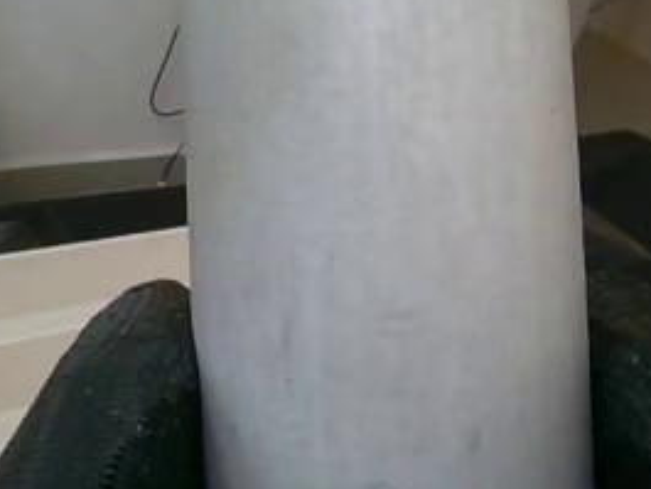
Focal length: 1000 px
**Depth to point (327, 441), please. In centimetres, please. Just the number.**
7.3

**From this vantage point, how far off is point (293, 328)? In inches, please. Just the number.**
2.9

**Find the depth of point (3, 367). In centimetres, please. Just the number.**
34.4

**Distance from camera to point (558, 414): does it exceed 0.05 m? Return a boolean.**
true

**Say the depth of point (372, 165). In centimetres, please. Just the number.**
7.3

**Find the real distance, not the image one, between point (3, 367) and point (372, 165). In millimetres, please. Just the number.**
298

